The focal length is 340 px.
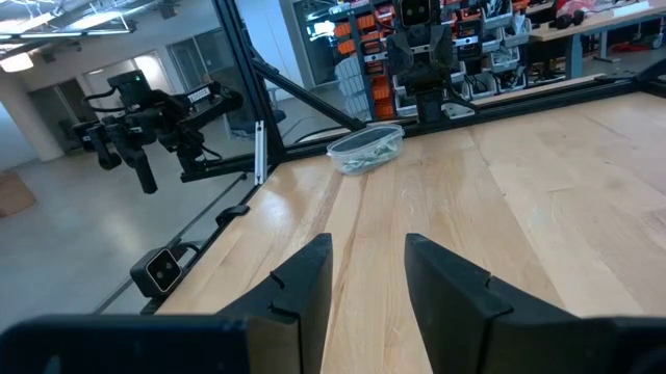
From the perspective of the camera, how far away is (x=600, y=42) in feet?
11.222

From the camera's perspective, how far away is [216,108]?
2.608 ft

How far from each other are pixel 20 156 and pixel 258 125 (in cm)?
561.8

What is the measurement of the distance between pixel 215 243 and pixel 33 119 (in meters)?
5.922

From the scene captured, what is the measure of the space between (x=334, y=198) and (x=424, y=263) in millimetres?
458

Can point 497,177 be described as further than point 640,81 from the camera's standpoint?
No

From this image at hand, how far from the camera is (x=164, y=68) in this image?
4.804 metres

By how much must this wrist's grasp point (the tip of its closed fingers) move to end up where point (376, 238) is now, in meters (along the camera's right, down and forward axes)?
(0.040, 0.042, 0.302)

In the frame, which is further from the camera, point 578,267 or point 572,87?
point 572,87

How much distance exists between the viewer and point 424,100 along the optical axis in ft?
2.257

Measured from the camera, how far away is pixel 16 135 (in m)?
4.516

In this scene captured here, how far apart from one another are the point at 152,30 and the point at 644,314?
564.6 cm

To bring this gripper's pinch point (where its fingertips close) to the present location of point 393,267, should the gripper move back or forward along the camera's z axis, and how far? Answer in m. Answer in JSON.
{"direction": "forward", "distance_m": 0.246}

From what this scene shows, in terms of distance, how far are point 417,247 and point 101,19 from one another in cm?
590.4

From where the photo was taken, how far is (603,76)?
0.662 metres

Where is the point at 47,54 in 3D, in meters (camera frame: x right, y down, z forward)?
(-3.912, -1.827, 4.542)

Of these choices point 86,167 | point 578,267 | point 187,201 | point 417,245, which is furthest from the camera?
point 86,167

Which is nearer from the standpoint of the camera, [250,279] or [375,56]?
[250,279]

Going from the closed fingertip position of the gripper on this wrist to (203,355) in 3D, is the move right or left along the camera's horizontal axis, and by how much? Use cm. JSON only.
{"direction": "left", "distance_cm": 2.5}

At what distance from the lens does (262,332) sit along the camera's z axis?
0.126ft

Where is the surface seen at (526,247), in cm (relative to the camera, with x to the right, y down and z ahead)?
(18.7, 5.8, 32.7)

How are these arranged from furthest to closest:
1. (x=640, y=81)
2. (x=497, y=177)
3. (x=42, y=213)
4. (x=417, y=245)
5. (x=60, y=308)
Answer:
1. (x=42, y=213)
2. (x=60, y=308)
3. (x=640, y=81)
4. (x=497, y=177)
5. (x=417, y=245)

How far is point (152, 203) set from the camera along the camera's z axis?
11.568ft

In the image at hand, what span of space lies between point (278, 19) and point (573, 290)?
17.339ft

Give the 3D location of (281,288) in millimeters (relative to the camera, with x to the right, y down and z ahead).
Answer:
(-11, 20, 68)

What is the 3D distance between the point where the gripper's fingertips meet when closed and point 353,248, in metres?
0.300

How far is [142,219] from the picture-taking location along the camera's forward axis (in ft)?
10.371
